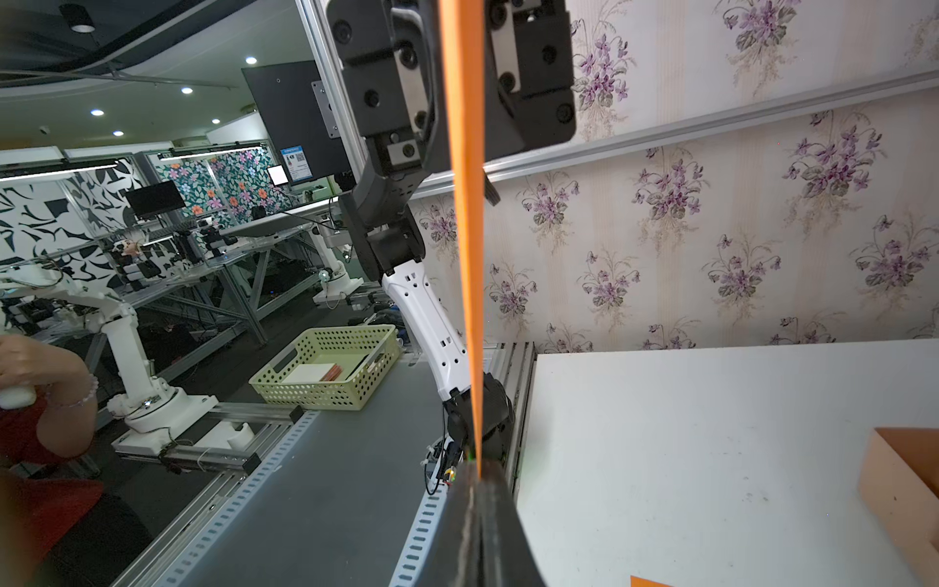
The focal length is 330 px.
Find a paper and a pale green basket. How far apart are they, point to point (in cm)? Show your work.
Paper: at (298, 168), depth ≈ 76.6 cm
Pale green basket: at (357, 347), depth ≈ 90.3 cm
Offset in the image plane ≈ 42.0 cm
Depth offset = 90.3 - 76.6 = 13.7 cm
Total distance = √(offset in the image plane² + depth offset²) = √(42.0² + 13.7²) = 44.2 cm
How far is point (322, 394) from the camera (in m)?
0.730
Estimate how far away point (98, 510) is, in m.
0.636
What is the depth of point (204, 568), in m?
0.490
